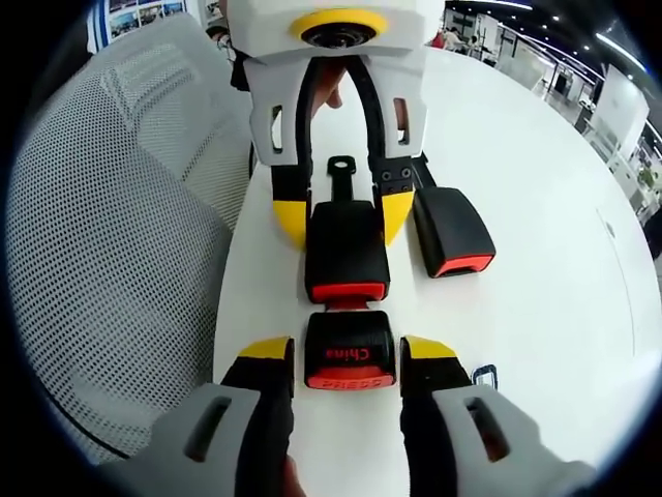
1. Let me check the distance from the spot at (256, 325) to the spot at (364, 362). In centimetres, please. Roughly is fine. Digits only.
8
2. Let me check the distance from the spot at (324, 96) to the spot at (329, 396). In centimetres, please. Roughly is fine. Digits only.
19
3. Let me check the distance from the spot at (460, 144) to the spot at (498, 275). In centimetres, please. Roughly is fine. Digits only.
20
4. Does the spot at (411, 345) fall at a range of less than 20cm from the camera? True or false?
true
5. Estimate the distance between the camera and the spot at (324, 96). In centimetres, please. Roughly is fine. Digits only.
12
